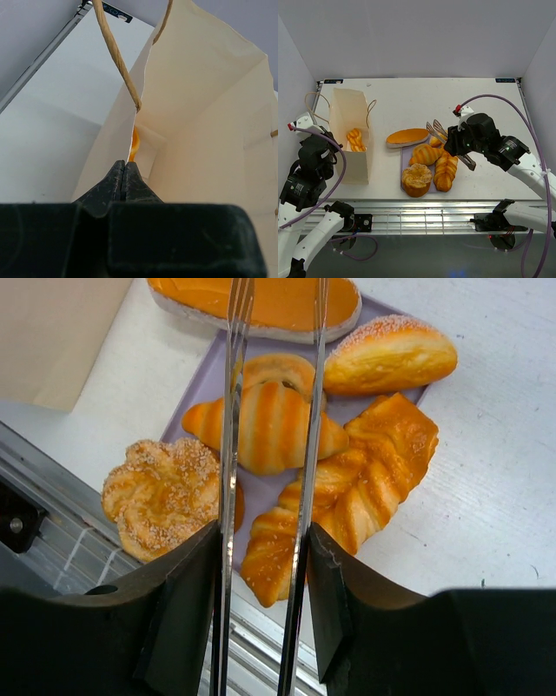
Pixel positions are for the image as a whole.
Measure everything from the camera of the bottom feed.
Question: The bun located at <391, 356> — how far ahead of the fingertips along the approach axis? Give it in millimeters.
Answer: 181 mm

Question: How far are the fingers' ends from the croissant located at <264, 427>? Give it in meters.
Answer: 0.143 m

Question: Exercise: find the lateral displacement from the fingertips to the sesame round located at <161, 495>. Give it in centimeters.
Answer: left 10.7 cm

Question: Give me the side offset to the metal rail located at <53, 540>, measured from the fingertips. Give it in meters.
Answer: left 0.288 m

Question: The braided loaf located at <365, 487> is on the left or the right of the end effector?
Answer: right

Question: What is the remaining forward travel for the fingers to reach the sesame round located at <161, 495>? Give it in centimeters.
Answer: 12.1 cm

